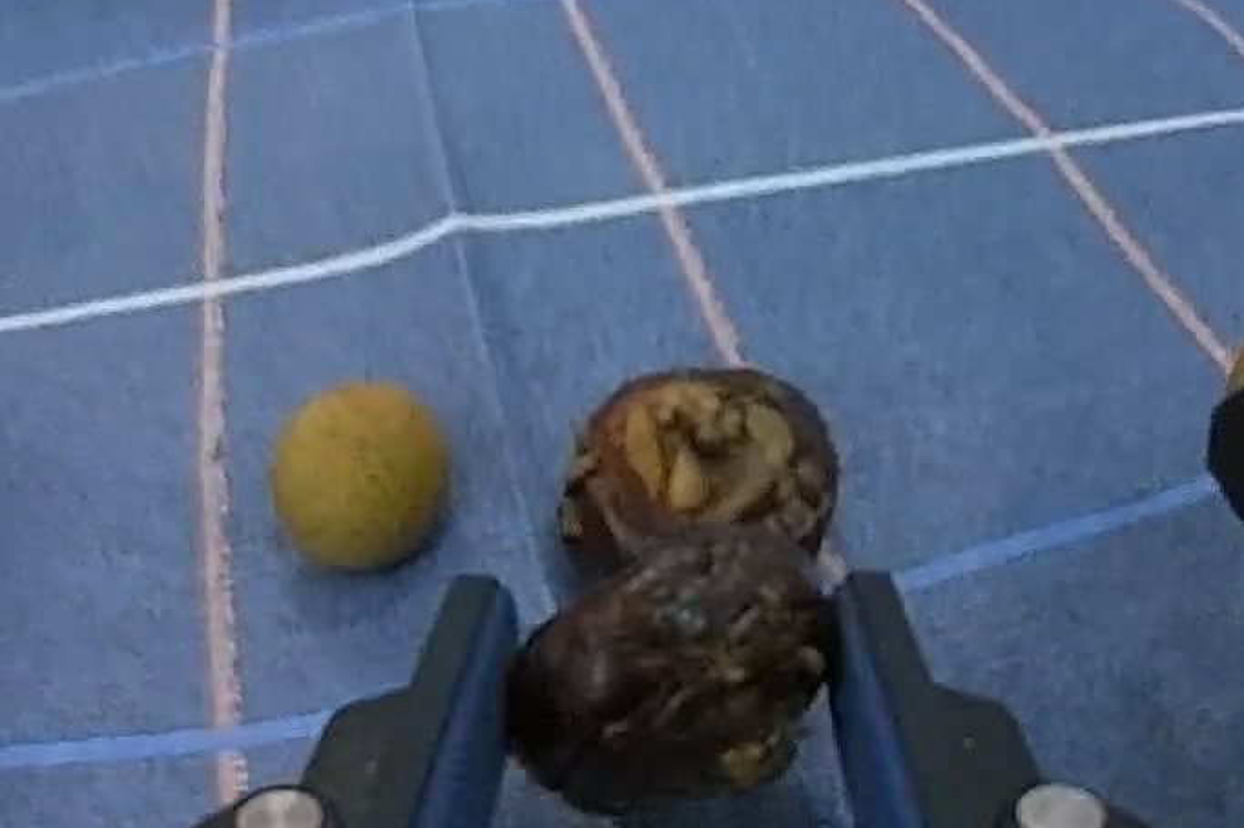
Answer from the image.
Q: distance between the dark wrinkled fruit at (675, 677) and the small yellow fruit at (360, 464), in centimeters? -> 6 centimeters.
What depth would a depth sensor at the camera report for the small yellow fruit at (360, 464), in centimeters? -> 15 centimeters.
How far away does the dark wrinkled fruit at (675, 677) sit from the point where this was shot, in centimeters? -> 10 centimeters.
